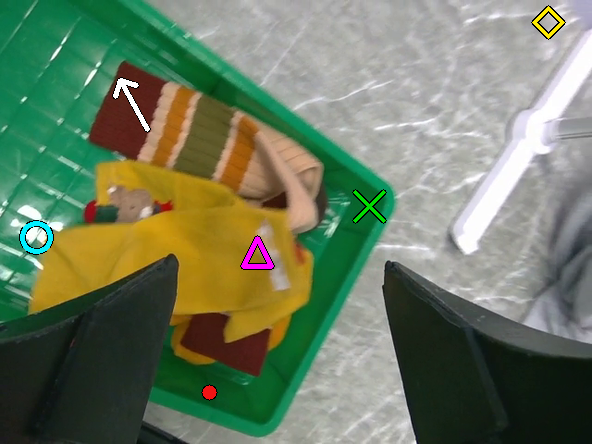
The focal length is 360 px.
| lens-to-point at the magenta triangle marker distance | 25cm. |
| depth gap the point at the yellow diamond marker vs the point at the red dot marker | 16cm. |
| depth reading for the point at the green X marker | 34cm. |
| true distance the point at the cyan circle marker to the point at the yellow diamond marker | 63cm. |
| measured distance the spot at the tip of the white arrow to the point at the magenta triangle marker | 18cm. |
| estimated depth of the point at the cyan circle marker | 28cm. |
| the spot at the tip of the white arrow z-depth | 28cm. |
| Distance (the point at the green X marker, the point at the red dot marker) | 22cm. |
